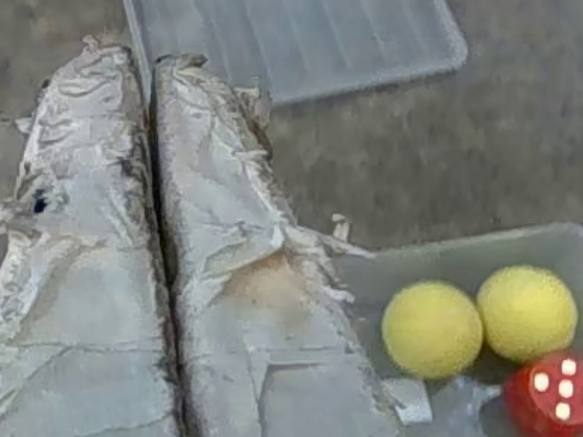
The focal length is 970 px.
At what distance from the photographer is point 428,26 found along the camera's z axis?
34.55 inches

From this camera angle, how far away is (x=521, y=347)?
0.715m

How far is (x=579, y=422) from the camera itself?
27.42 inches

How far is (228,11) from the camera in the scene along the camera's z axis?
873 mm

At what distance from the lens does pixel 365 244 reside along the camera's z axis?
0.784 m

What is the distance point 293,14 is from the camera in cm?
87.6

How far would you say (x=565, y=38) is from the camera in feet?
2.932

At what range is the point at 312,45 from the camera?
0.863 m

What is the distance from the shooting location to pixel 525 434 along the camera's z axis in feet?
2.383
